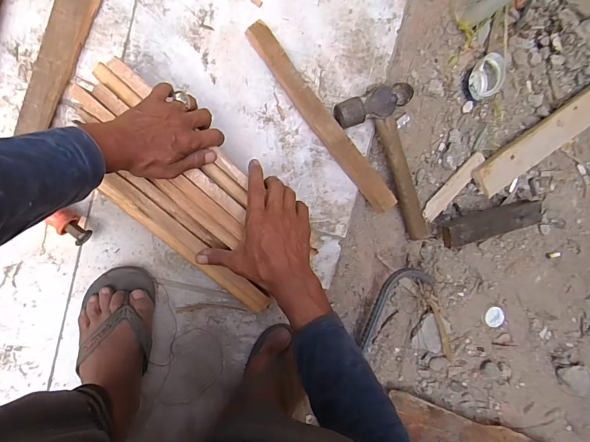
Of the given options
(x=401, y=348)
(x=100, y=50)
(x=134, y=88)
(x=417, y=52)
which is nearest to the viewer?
(x=134, y=88)

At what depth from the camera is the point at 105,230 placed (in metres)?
0.48

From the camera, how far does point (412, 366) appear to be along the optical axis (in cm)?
66.3

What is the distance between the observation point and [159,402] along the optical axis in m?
0.51

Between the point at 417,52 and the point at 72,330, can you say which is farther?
the point at 417,52

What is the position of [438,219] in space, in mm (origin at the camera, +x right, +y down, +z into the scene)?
(262, -3, 665)

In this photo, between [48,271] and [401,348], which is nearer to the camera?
[48,271]

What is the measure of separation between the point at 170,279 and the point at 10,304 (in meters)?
0.22

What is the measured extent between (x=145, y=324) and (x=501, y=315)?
0.63 meters

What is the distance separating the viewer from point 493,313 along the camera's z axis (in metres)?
0.69

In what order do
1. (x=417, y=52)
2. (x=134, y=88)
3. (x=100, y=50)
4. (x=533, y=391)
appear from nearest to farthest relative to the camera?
1. (x=134, y=88)
2. (x=100, y=50)
3. (x=417, y=52)
4. (x=533, y=391)

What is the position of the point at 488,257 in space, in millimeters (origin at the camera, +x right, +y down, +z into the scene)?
(361, 68, 689)

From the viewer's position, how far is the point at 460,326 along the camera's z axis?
68.4 centimetres

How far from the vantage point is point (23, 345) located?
1.529ft

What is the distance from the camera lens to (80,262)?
474mm

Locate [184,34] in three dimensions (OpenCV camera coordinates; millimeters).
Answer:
(-159, -267, 484)

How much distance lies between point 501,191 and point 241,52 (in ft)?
1.70

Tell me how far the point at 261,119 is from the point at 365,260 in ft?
0.92

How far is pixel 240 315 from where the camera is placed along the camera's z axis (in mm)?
531

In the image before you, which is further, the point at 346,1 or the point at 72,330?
the point at 346,1

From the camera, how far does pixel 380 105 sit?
522 mm

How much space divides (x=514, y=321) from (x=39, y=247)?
2.715 ft

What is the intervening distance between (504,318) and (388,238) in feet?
0.95
